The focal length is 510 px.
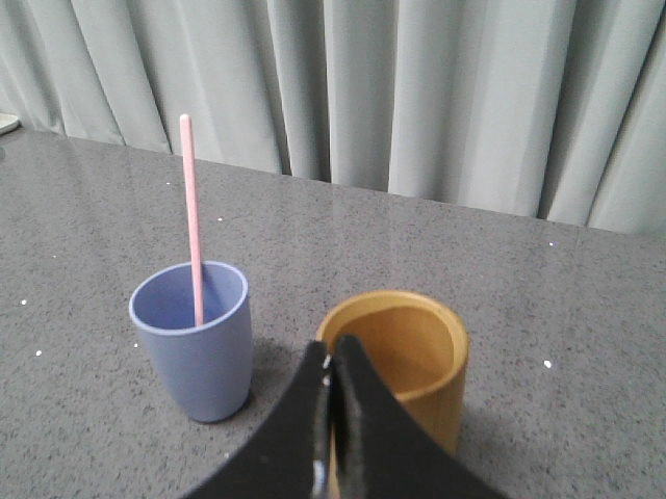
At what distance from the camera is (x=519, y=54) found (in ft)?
1.747

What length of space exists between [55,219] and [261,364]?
0.392 meters

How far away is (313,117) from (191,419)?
44.5cm

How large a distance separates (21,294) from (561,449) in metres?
0.514

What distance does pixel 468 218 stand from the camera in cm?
61.6

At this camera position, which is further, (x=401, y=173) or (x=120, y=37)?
(x=120, y=37)

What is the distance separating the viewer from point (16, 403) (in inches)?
16.16

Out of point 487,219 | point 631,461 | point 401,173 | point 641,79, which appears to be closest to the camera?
point 631,461

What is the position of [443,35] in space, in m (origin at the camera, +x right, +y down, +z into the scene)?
(0.126, -0.223, 0.570)

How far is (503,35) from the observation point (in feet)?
1.756

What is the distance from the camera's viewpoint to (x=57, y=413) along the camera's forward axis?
400mm

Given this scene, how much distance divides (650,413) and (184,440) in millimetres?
340

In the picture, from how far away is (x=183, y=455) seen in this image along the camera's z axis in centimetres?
36.3

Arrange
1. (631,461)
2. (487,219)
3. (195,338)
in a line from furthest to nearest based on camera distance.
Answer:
(487,219)
(631,461)
(195,338)

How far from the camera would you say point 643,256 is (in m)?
0.538

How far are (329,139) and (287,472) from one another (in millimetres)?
690

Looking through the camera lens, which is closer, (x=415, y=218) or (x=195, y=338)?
(x=195, y=338)

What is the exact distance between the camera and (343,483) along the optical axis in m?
0.091

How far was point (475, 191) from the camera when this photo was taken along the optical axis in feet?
2.112

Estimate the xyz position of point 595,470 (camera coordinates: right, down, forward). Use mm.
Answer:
(176, 154, 342)

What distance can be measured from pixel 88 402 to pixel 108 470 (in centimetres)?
7.0

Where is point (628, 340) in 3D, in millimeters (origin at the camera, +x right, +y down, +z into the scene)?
(254, 88, 440)

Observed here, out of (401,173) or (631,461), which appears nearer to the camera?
(631,461)
